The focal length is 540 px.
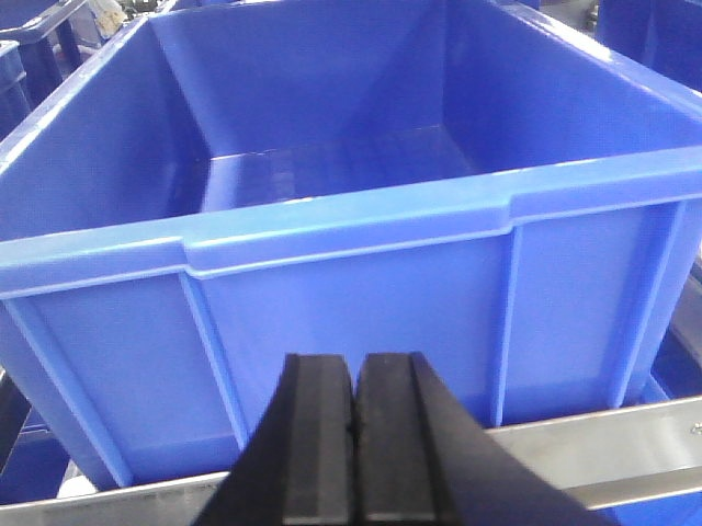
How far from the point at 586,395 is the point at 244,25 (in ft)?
1.591

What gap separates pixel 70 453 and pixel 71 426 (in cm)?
2.2

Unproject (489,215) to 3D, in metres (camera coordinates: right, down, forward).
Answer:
(0.053, -0.011, 0.208)

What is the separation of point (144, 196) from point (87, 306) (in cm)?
26.5

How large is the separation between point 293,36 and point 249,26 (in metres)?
0.047

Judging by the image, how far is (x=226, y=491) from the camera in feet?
0.241

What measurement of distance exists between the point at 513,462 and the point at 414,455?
0.56 inches

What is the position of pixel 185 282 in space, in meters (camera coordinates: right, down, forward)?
(-0.065, 0.015, 0.214)

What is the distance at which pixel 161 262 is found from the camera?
0.207 m

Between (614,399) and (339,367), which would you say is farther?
(614,399)

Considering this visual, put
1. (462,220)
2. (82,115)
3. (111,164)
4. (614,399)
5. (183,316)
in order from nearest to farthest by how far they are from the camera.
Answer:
1. (462,220)
2. (183,316)
3. (614,399)
4. (82,115)
5. (111,164)

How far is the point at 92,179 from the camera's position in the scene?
36.9 cm

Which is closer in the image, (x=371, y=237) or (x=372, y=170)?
(x=371, y=237)

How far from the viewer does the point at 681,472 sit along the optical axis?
0.341 m

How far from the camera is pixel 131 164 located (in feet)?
1.467

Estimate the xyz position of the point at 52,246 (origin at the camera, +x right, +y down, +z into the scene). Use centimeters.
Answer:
(-11.3, 0.1, 20.7)

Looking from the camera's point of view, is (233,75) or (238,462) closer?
(238,462)

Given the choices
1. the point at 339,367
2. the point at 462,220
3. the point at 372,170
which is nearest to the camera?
the point at 339,367

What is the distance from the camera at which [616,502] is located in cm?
34.1

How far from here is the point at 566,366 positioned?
0.286m

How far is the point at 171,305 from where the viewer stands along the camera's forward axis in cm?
22.4

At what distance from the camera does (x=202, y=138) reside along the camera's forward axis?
2.098ft

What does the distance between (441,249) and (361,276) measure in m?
0.035
